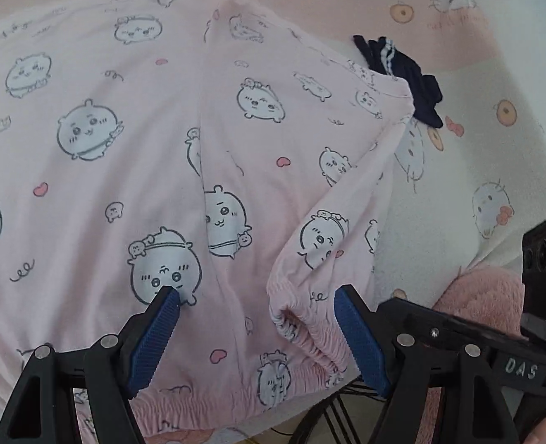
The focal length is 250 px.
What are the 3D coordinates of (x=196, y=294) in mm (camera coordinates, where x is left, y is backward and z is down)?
(40, -125, 38)

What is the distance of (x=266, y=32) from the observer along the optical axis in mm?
213

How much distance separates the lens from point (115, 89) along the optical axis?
125mm

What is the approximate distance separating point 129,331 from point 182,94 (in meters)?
0.145

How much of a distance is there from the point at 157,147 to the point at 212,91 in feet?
0.203

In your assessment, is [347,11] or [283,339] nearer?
[283,339]

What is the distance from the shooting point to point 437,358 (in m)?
0.066

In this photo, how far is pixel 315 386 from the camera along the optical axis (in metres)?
0.141

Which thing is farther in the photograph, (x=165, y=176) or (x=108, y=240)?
(x=165, y=176)

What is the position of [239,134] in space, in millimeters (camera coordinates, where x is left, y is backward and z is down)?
(22, -164, -59)

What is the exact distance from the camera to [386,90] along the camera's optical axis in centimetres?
29.4

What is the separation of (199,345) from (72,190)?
10.7 cm

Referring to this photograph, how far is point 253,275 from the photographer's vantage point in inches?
5.65

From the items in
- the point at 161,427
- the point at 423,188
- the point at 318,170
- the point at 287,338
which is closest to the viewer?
the point at 161,427

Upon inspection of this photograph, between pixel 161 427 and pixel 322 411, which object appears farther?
pixel 322 411

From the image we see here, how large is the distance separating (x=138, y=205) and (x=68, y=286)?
5.8 cm

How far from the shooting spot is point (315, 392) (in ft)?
0.478

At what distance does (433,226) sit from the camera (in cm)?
28.3

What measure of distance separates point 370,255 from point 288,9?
1.079ft

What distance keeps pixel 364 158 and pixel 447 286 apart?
8.69 inches

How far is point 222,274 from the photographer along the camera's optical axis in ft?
0.442

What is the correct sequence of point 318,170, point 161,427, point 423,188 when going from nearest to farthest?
1. point 161,427
2. point 318,170
3. point 423,188

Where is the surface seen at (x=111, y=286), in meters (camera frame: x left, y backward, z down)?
(0.079, -0.104, 0.032)
